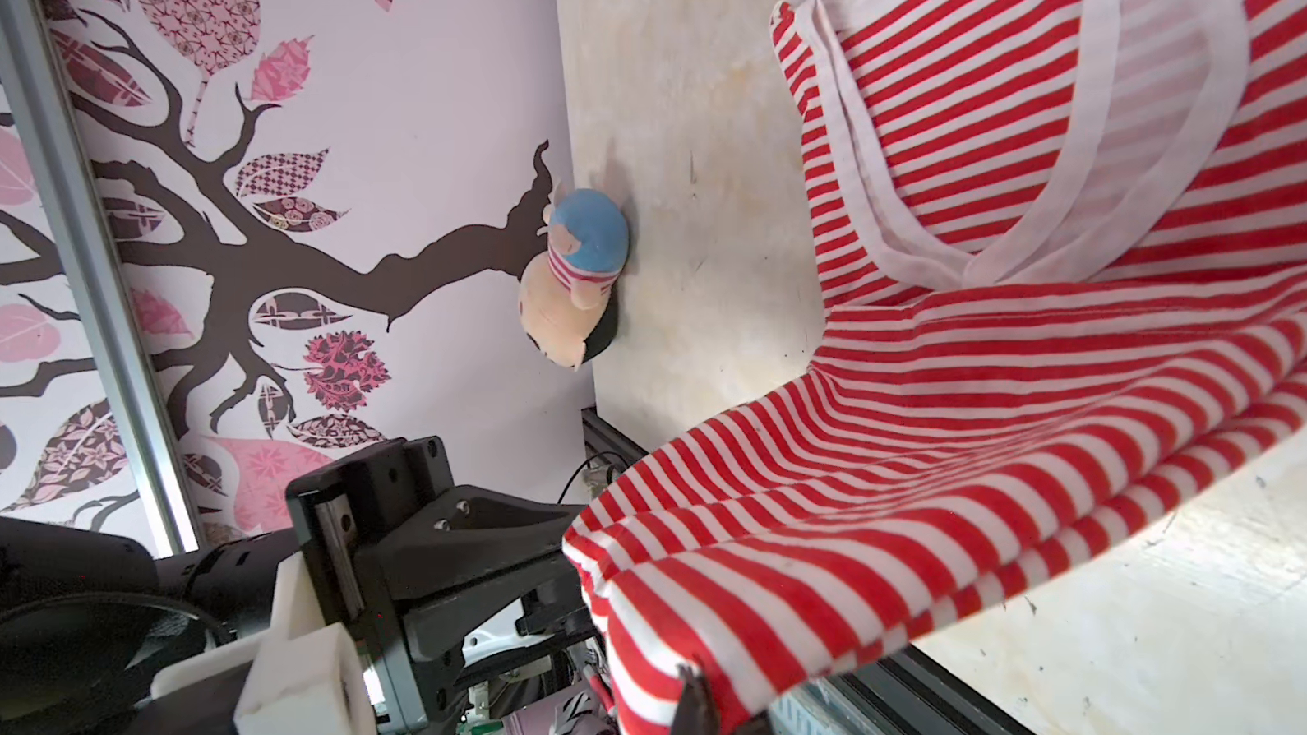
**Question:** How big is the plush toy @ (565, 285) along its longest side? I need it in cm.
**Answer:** 15.7 centimeters

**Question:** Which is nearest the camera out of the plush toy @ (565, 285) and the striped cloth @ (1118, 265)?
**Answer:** The striped cloth

